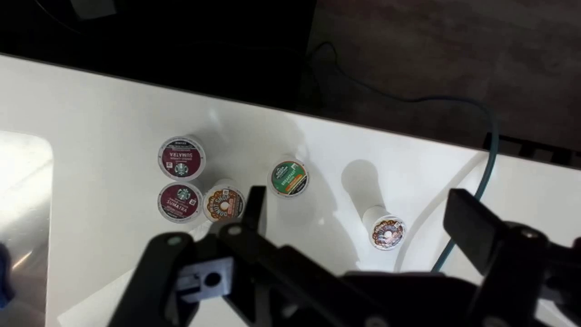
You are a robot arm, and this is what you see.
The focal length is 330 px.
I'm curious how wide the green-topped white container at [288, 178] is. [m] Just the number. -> 0.048
